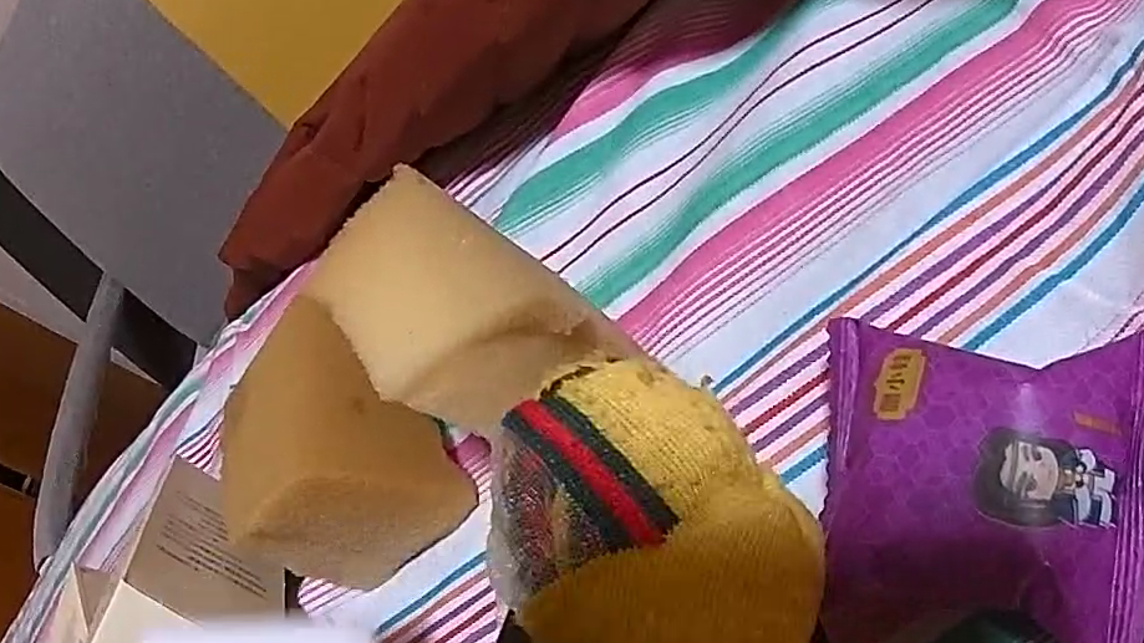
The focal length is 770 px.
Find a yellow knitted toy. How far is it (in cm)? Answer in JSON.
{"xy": [657, 566], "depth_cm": 9.9}
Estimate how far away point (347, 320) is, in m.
0.174
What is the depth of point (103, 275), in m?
0.890
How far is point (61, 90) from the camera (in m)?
0.677
